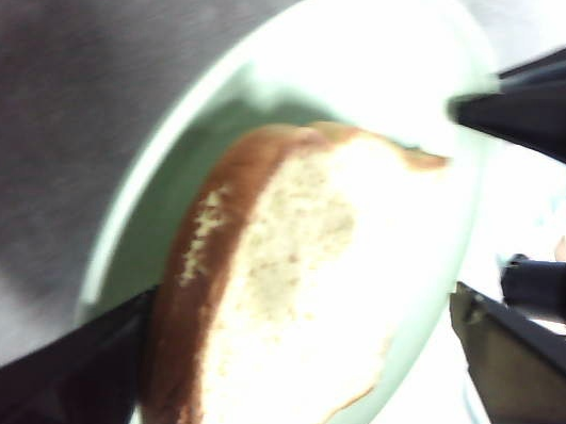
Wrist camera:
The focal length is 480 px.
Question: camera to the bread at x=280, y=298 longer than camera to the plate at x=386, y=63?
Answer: No.

